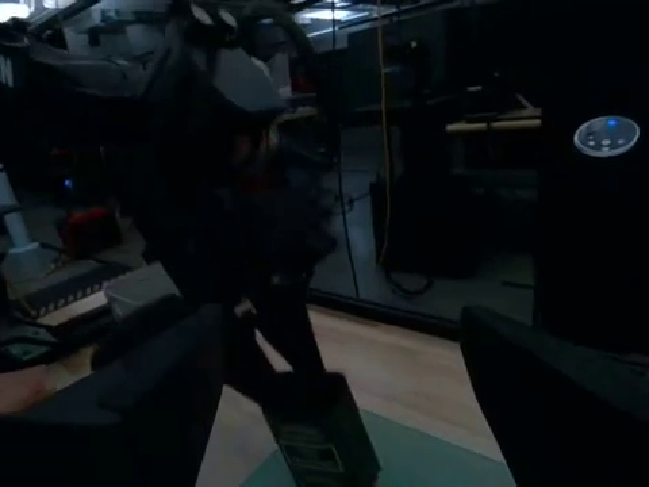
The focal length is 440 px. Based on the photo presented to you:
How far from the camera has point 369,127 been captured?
318.6cm

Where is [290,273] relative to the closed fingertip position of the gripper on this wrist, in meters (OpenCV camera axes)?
(-0.028, -0.001, 0.153)

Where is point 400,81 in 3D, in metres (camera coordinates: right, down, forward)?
(0.476, -1.010, 2.764)

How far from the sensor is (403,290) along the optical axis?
8.430 ft

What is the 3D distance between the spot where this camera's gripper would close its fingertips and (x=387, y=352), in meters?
0.45

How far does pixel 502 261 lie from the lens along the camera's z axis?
2.55 meters

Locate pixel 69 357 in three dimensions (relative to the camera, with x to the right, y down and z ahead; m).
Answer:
(-0.359, 0.161, 0.602)

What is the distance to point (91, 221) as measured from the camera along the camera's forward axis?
4.04 metres

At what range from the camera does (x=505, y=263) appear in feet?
8.35

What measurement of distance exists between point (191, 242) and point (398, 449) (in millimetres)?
202

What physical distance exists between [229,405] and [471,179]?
2.29 metres

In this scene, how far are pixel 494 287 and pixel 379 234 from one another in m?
0.76

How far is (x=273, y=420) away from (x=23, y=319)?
53.6cm

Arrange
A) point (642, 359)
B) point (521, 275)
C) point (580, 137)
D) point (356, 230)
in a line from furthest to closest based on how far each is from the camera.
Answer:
point (356, 230) > point (521, 275) > point (580, 137) > point (642, 359)

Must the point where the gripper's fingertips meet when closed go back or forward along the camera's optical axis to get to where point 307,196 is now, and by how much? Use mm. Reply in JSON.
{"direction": "forward", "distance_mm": 161}

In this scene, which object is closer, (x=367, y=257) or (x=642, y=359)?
(x=642, y=359)

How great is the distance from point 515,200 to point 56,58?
8.105 feet

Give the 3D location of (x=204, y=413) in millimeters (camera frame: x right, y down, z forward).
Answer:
(-24, 35, 88)

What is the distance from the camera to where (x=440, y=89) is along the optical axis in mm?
2698

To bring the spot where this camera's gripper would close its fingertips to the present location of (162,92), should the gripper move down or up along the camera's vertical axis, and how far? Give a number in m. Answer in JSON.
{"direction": "up", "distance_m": 0.101}

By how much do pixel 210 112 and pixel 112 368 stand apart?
18.9 centimetres

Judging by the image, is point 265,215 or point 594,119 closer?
point 265,215

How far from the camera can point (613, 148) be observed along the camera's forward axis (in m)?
0.88

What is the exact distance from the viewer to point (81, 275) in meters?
3.45

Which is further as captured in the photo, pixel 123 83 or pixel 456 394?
pixel 456 394

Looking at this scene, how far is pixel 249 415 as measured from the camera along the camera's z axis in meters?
0.45

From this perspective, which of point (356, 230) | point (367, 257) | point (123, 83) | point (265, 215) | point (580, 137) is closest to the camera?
point (265, 215)
